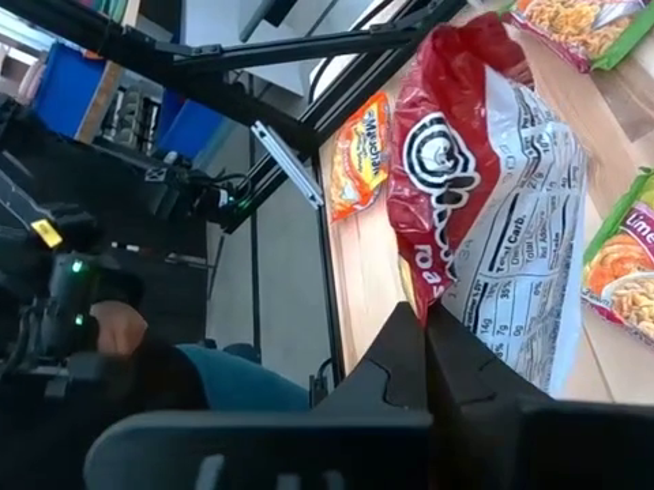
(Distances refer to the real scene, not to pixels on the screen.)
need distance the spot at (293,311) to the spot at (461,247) Approximately 214 cm.
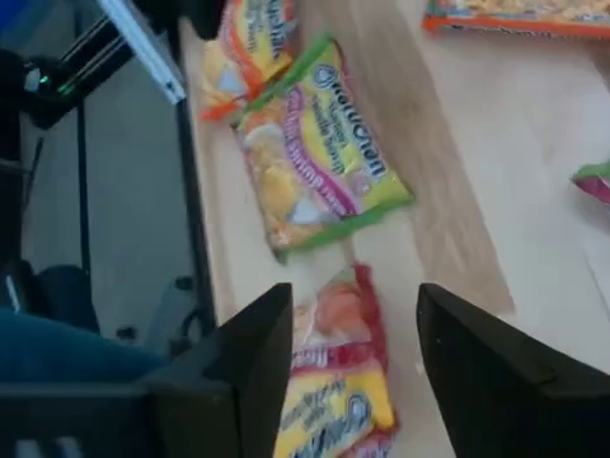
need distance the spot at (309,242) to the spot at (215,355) Approximately 25 cm.
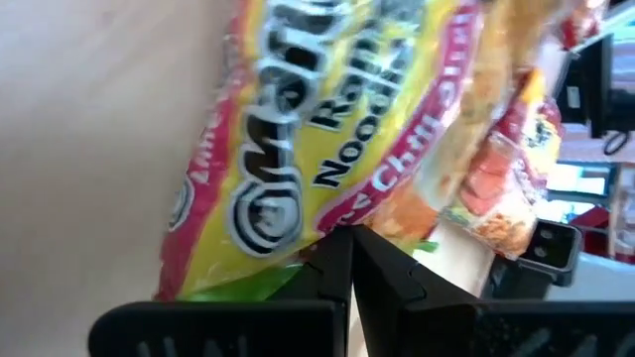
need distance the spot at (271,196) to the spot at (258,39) Approximately 4 cm.
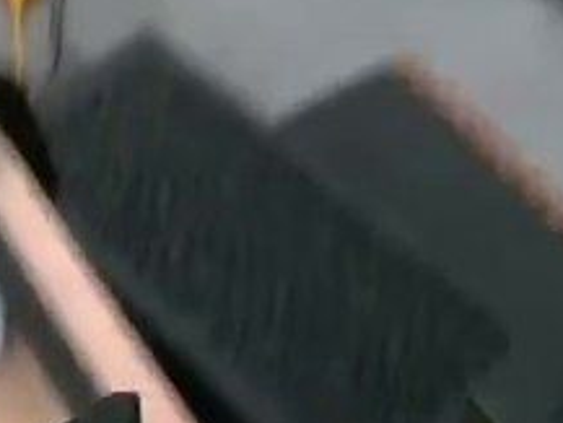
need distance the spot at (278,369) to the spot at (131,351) Approximately 32 cm.
